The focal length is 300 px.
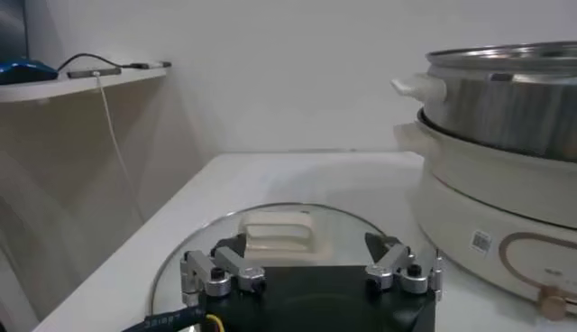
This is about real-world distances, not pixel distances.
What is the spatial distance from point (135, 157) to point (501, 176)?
785 millimetres

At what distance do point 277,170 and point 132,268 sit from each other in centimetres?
31.6

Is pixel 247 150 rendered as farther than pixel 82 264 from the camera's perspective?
No

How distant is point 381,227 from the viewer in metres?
0.403

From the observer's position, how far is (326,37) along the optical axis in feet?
1.965

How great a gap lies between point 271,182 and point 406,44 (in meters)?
0.378

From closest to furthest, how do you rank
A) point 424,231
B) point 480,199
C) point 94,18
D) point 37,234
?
point 480,199 → point 424,231 → point 94,18 → point 37,234

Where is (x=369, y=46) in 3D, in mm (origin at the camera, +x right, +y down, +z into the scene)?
(157, -245, 593)

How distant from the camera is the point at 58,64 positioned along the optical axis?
2.322 feet

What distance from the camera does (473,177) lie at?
279 mm

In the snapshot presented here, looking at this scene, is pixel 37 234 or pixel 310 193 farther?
pixel 37 234

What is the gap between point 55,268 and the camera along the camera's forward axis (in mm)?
976

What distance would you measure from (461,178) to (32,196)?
110.3cm

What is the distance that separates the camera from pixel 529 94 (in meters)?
0.221

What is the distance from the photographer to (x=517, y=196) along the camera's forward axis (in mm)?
251

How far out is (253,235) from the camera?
0.326 metres

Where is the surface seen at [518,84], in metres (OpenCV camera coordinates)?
(0.174, -0.065, 0.224)

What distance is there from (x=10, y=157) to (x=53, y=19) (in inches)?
16.72

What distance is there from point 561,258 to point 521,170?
0.079 meters

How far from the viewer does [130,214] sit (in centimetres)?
83.9

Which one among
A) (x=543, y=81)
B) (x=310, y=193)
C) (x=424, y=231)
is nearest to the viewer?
(x=543, y=81)

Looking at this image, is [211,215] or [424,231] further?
[211,215]

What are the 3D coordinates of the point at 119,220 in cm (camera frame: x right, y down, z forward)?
(-49.9, 15.0, 85.4)
